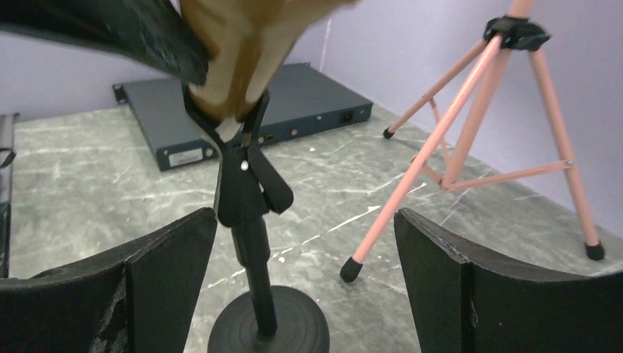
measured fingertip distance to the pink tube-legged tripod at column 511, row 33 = 31.6 cm
